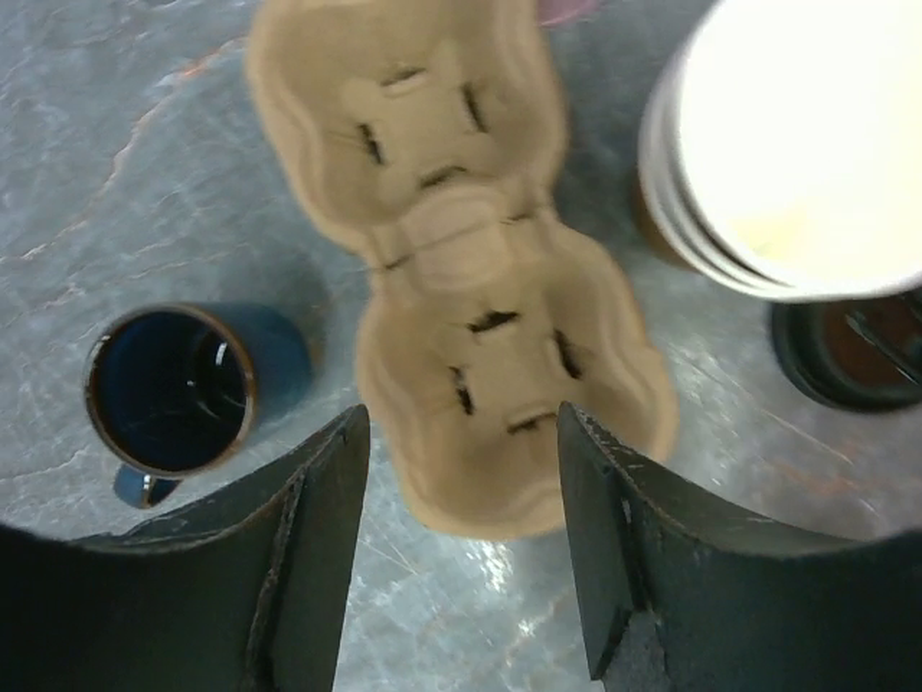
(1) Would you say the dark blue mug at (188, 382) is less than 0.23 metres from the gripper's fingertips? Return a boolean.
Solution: True
